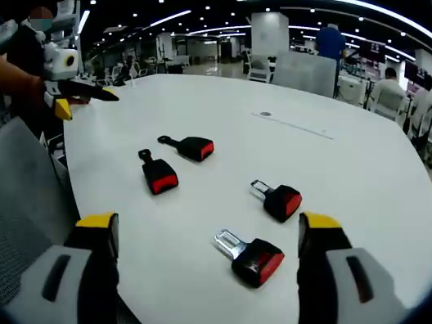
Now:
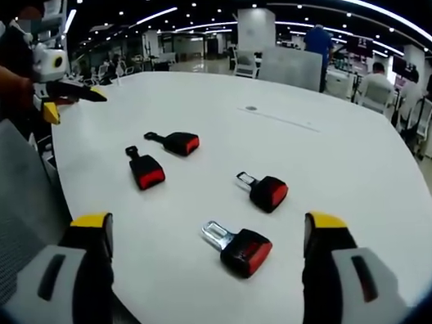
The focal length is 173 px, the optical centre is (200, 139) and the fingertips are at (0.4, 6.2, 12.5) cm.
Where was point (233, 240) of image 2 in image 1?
[246, 250]
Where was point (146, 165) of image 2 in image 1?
[160, 169]
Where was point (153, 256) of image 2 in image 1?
[163, 262]
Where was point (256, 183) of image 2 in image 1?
[270, 192]
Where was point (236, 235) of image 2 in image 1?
[249, 244]
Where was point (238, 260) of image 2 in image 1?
[250, 270]
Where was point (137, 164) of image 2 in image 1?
[150, 168]
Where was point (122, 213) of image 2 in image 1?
[133, 217]
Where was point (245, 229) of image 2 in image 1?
[258, 239]
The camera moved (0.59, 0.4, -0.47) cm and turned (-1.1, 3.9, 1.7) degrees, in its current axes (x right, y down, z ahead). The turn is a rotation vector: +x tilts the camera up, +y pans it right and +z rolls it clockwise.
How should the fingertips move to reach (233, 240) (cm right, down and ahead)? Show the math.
Match in image 1: (246, 250)
Lens distortion: too large to triangulate
Estimated depth ≈ 17.1 cm
Right of the camera ≈ 3.7 cm
Down from the camera ≈ 11.6 cm
From the fingertips = (right, down, depth) − fingertips = (3.7, 11.6, 17.1) − (0.4, 6.2, 12.5) = (3.3, 5.4, 4.6) cm
Between the fingers? no
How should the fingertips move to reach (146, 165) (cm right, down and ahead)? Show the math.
Match in image 1: (160, 169)
Lens distortion: small
Corrected for the turn = (160, 169) rotated by (1.1, -3.9, -1.7) degrees = (148, 167)
Disparity in x = 148 − 146 = 2 px, too small to triangulate
Estimated depth ≈ 29.0 cm
Right of the camera ≈ -9.4 cm
Down from the camera ≈ 4.6 cm
From the fingertips = (right, down, depth) − fingertips = (-9.4, 4.6, 29.0) − (0.4, 6.2, 12.5) = (-9.8, -1.6, 16.5) cm
Between the fingers? no
